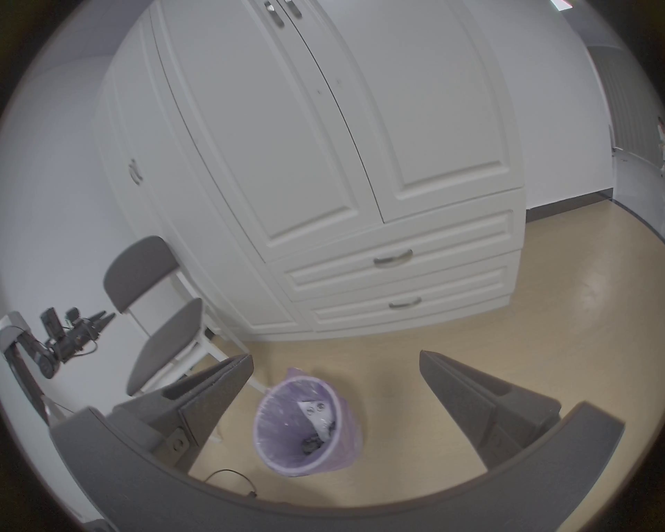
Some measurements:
The z-distance from the camera to the spot at (426, 124) is 0.288 m.
In camera coordinates, the spot at (393, 164) has a depth of 0.353 m.
Of the spot at (366, 200) and the spot at (316, 286), the one nearer the lens is the spot at (366, 200).
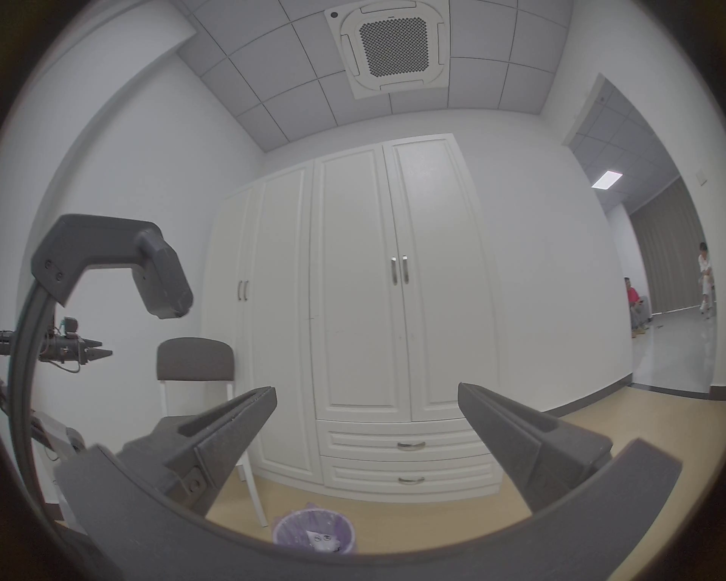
The z-distance from the camera to the spot at (313, 367) is 0.781 m.
In camera coordinates, the spot at (232, 263) has a depth of 0.990 m.
Of the spot at (505, 169) and the spot at (348, 439), the one nearer the lens is the spot at (348, 439).
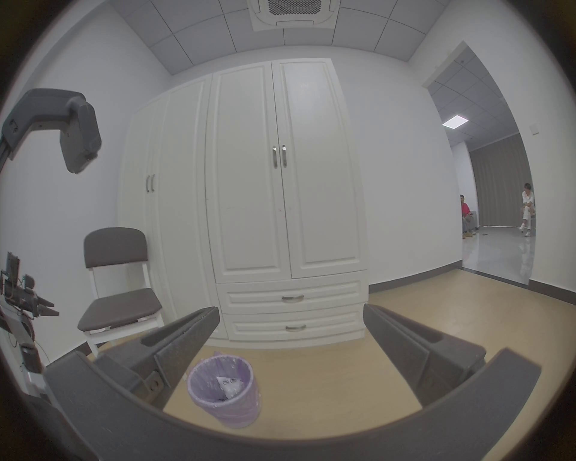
The z-distance from the camera to the spot at (274, 353) is 0.736 m.
In camera coordinates, the spot at (187, 257) has a depth of 0.745 m.
